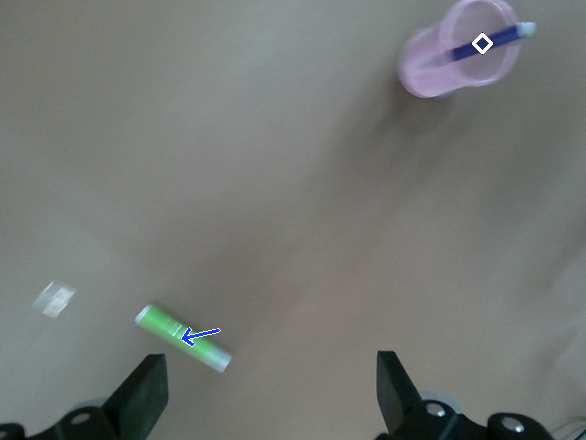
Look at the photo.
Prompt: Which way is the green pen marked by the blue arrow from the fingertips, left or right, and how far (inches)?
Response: Just about 5.3 in left.

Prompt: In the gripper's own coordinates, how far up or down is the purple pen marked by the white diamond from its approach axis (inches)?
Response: A correction of 9.3 in up.

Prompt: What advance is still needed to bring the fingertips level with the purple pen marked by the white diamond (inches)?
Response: About 9.3 in, forward only.

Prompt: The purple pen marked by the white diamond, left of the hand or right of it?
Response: Right, judging by the image.

